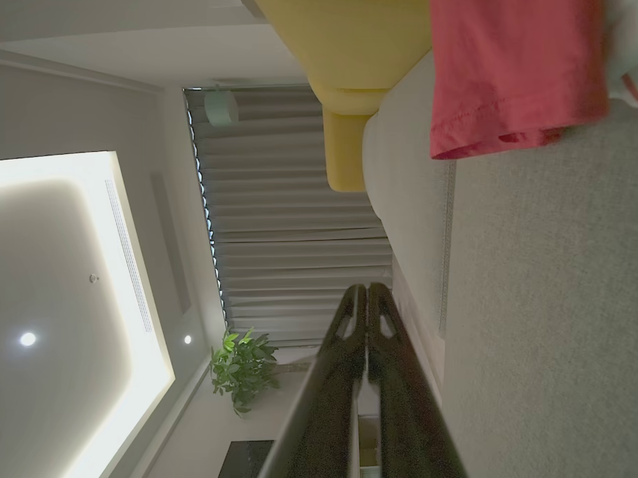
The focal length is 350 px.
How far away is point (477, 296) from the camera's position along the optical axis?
276 millimetres

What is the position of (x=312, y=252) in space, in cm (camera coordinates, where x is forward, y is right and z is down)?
(392.2, -6.5, 16.1)

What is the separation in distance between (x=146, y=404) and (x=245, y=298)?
4.729ft

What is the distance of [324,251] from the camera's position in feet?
12.813

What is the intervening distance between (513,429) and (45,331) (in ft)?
9.497

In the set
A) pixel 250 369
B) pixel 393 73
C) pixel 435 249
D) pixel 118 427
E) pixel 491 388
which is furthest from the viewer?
pixel 250 369

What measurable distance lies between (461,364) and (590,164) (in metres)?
0.240

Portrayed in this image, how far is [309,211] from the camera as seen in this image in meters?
3.791

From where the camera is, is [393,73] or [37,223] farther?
[37,223]

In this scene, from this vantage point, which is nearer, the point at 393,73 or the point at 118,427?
the point at 393,73

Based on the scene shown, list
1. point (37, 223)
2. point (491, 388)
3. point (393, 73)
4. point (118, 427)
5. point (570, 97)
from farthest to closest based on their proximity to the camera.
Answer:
point (118, 427)
point (37, 223)
point (393, 73)
point (491, 388)
point (570, 97)

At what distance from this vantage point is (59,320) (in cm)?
248.0

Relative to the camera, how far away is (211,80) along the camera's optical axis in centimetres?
310.4

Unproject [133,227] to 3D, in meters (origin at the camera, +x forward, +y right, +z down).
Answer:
(3.118, -1.547, -0.086)

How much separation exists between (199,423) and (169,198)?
222.5 cm

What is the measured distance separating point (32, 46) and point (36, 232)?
108.2cm

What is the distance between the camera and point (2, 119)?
2060 millimetres

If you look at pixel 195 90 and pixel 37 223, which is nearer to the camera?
pixel 37 223

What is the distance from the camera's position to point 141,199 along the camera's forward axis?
10.836ft

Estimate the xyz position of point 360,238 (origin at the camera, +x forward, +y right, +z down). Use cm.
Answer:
(382.5, 46.2, -0.7)

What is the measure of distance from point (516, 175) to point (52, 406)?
3.022m

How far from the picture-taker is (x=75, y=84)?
258.1 cm

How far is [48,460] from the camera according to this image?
2208 mm
